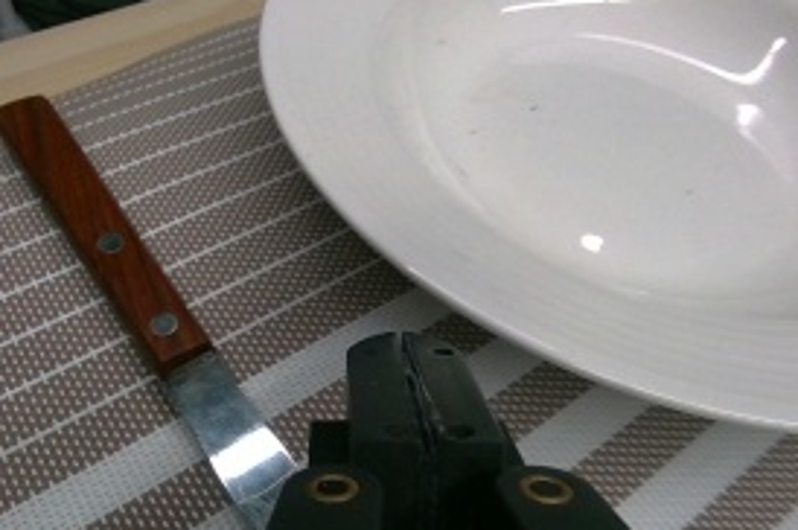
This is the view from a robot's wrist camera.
The width across the knife handle seen at (x=33, y=129) works out to 1.4 centimetres.
Seen from the camera, the white plate seen at (x=653, y=173) lies at a depth of 17.6 centimetres.
Of the two, the knife blade seen at (x=246, y=455) and the knife handle seen at (x=33, y=129), the farther is the knife handle.
